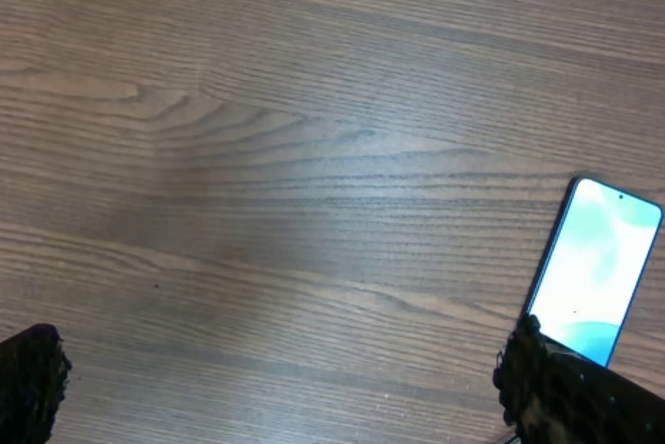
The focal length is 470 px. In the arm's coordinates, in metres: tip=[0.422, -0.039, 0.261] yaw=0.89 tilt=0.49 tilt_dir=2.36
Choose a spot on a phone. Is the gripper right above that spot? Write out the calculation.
Phone: pixel (605, 231)
Where the gripper would land: (271, 240)
Gap right in the picture ~ 0.263 m
Gap up in the picture ~ 0.009 m
Picture right, in the arm's axes = (cos(yaw), sin(yaw)) = (cos(0.89), sin(0.89)) = (0.629, 0.777)
Picture up, in the arm's axes = (-sin(yaw), cos(yaw)) = (-0.777, 0.629)
Move = gap right * picture right + gap up * picture up = 0.263 * (0.629, 0.777) + 0.009 * (-0.777, 0.629) = (0.158, 0.210) m
New position = tip + move = (0.422, -0.039) + (0.158, 0.210) = (0.580, 0.171) m
Distance to move = sqrt(0.158**2 + 0.210**2) = 0.263 m
Lined up (within 0.02 m)? 0.263 >= 0.02, so no
